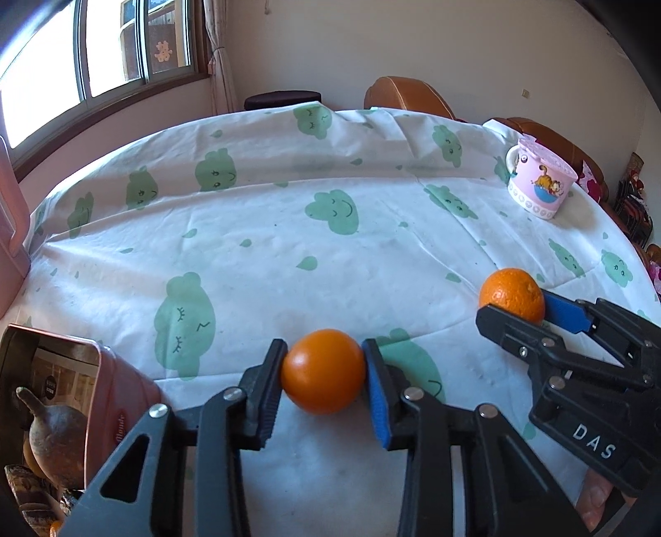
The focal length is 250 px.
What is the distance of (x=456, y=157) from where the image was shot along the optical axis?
0.874 feet

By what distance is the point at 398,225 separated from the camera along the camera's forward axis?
0.197 metres

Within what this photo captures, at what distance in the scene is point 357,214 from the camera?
0.206 m

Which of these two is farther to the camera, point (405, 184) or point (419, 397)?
point (405, 184)

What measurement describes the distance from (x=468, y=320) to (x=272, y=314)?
119 mm

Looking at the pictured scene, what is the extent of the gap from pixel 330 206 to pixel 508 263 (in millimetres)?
165

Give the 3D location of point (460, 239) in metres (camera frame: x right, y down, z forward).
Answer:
(0.115, -0.036, 0.188)

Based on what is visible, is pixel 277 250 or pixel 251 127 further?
pixel 251 127

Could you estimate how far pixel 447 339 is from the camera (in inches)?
5.15

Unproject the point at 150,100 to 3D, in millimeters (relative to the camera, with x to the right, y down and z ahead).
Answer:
(-1017, -1073, 930)

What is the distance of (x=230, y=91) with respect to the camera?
1540mm

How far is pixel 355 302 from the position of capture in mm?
147

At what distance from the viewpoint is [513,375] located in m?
0.113

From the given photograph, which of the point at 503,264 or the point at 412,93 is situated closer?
the point at 503,264

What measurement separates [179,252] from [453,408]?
195 millimetres

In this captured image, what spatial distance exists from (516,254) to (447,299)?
4.38 inches

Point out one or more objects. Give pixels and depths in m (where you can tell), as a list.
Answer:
- brown pear-shaped fruit (56, 438)
- pink tin (120, 397): 0.073 m

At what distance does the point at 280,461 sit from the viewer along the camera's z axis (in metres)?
0.091
